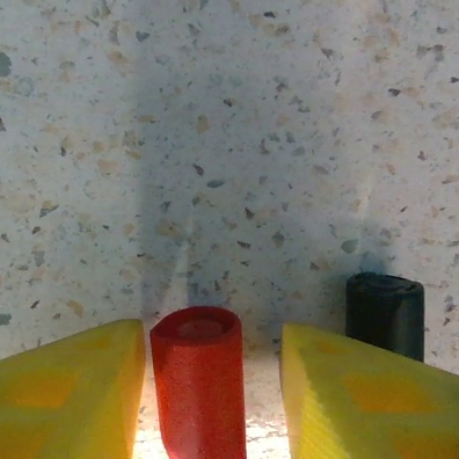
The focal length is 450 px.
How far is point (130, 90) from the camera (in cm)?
9.0
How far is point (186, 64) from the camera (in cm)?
9.0
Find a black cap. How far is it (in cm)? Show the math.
Pixel: (384, 303)
Edge pixels: (347, 315), (423, 317)
Span in the image = √((423 - 347)² + (317 - 315)²) = 76 px
True span ≈ 1.4 cm
Depth = focal length × true span / span in the image = 450 × 1.4 / 76 = 8.3 cm
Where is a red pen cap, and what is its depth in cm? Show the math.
Pixel: (196, 342)
Edge pixels: (156, 385), (243, 382)
Span in the image = √((243 - 156)² + (385 - 382)²) = 87 px
True span ≈ 1.7 cm
Depth = focal length × true span / span in the image = 450 × 1.7 / 87 = 8.8 cm
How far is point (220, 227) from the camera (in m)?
0.094
